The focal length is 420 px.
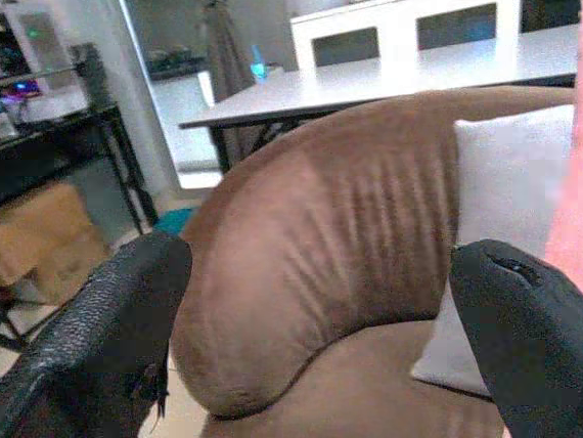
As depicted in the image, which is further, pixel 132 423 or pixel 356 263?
pixel 356 263

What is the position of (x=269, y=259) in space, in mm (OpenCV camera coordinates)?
(-34, 62, 644)

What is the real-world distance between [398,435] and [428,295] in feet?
0.84

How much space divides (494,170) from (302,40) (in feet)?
3.50

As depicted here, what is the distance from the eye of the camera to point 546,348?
71 millimetres

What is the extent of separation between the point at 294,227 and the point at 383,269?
0.563 feet

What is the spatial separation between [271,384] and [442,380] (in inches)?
9.63

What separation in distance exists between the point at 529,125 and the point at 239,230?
0.44m

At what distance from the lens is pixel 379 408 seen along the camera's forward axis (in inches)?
22.61

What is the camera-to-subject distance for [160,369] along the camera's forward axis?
80 mm

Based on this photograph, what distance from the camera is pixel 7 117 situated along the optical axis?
5.176ft

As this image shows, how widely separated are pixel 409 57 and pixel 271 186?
2.577 ft

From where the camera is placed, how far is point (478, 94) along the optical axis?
2.409 ft

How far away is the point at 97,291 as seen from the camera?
0.220 ft

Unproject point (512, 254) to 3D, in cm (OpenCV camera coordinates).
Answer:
(4.1, 0.7, 7.8)

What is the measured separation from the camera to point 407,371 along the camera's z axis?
0.62 meters

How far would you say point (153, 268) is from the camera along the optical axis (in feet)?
0.23

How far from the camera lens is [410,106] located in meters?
0.74

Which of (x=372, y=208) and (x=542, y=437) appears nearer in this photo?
(x=542, y=437)

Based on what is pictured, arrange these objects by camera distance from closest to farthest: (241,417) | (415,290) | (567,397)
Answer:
(567,397) → (241,417) → (415,290)

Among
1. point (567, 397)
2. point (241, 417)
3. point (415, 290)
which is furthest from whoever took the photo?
point (415, 290)

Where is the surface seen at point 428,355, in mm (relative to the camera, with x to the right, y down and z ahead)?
(193, 193, 590)

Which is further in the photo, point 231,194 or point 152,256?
point 231,194
